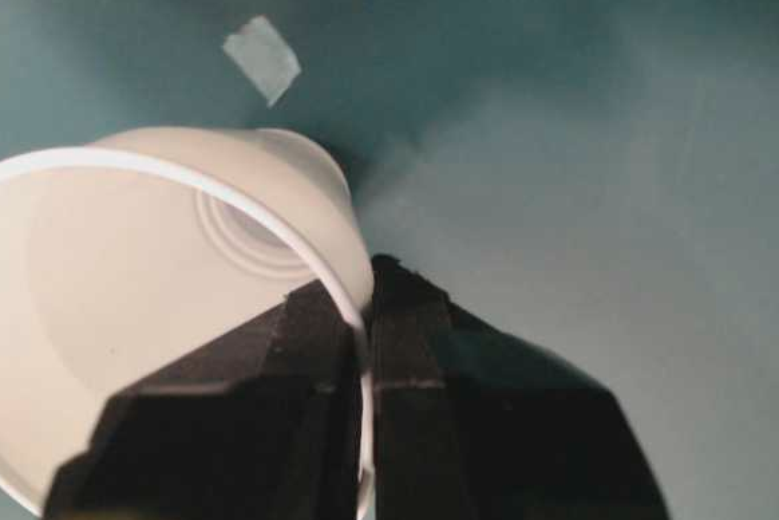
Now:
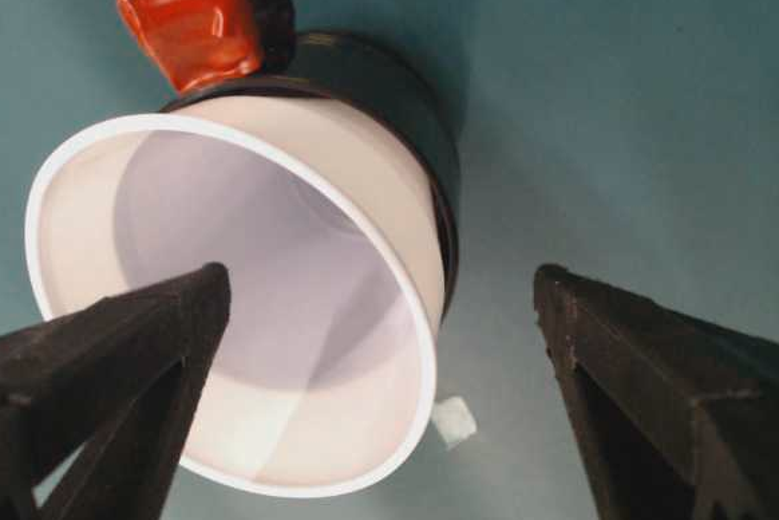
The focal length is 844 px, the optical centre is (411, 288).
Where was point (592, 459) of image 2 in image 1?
on the gripper
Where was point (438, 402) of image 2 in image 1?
[252, 30]
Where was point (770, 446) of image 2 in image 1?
on the gripper
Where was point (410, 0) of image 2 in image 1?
out of view
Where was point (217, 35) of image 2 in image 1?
out of view
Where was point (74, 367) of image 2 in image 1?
on the gripper
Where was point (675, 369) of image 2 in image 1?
on the gripper
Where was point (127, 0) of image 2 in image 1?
out of view
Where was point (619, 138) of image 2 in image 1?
out of view
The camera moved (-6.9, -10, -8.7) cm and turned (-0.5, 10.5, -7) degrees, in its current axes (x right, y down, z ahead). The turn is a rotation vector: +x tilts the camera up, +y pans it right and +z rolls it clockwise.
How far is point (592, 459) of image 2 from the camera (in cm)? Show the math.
Match in image 1: it moves with the camera, so can't triangulate
Depth by eye ≈ 10.7 cm
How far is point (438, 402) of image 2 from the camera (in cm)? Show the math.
Match in image 1: (252, 30)
Lens distortion: small
With the camera's turn undone = (252, 30) rotated by (0.5, -10.5, 7) degrees = (120, -19)
Disparity in y = -19 − 402 = -421 px
Pixels from centre = -19 − 288 = -307 px
Depth = (focal length × move down − pixels from centre × move ahead) / disparity = (844 × (-10) − (-307) × (-8.7)) / (-421) = (-8440 − 2670.9) / (-421) = -11110.9 / (-421) = 26.4 cm
